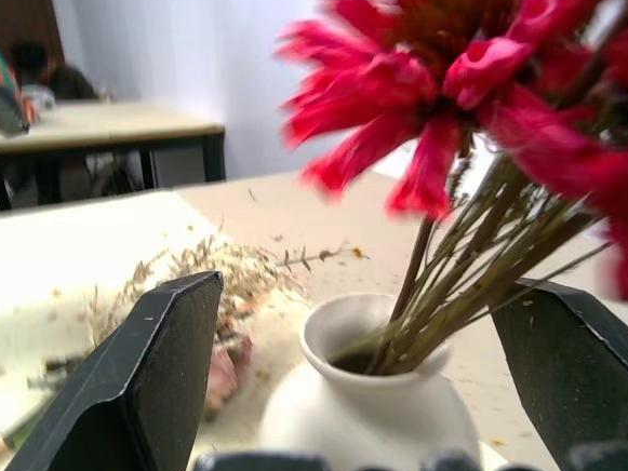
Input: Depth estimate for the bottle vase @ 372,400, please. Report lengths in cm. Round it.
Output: 13 cm
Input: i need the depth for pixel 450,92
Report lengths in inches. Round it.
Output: 3 in
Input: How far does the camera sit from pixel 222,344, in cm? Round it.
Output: 27 cm
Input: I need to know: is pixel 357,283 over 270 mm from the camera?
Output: yes
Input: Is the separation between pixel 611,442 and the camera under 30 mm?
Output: no
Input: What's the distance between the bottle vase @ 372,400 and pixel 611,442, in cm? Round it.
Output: 8 cm
